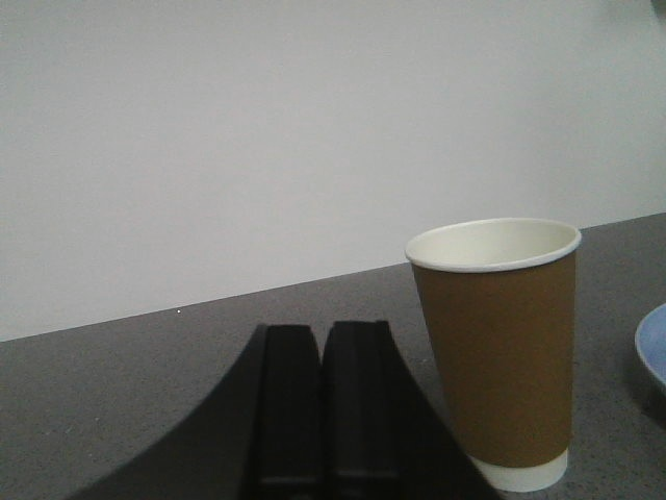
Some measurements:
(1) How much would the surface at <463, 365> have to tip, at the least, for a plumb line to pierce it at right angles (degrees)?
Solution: roughly 82 deg
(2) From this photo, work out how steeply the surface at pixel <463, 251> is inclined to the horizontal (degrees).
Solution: roughly 72 deg
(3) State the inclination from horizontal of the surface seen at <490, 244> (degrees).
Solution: roughly 74 deg
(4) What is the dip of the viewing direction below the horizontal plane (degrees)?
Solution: roughly 15 deg
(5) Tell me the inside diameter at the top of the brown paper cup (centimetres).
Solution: roughly 8.3 centimetres
